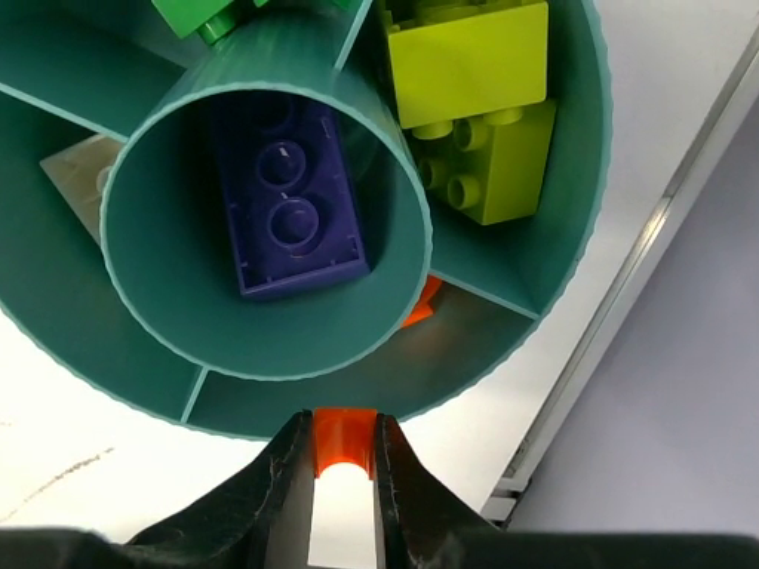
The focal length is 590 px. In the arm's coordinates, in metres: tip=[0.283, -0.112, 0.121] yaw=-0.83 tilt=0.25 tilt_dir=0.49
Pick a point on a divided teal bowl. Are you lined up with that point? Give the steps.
Divided teal bowl: at (15, 80)
Going straight down, the gripper lands at: (344, 425)
Error right in the image ≈ -0.064 m
Error up in the image ≈ 0.079 m
Image right, in the arm's axes = (cos(yaw), sin(yaw)) = (cos(-0.83), sin(-0.83)) = (0.675, -0.738)
Image up, in the arm's axes = (-sin(yaw), cos(yaw)) = (0.738, 0.675)
Move = error right × image right + error up × image up = -0.064 × (0.675, -0.738) + 0.079 × (0.738, 0.675) = (0.015, 0.101) m
New position = tip + move = (0.283, -0.112) + (0.015, 0.101) = (0.298, -0.011) m
Distance to move = √(0.015² + 0.101²) = 0.102 m
Lined up (within 0.02 m)? 0.102 ≥ 0.02, so no
